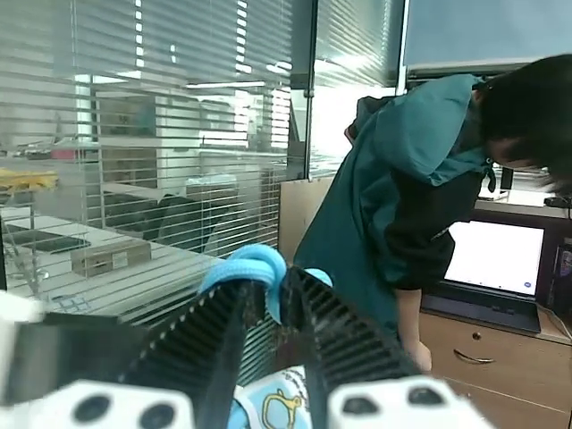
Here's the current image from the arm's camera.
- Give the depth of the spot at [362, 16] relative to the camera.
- 138.2 centimetres.
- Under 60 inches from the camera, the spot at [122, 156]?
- Yes.
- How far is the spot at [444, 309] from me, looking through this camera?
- 104.6 centimetres.
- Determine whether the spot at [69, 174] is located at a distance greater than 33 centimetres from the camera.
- Yes.
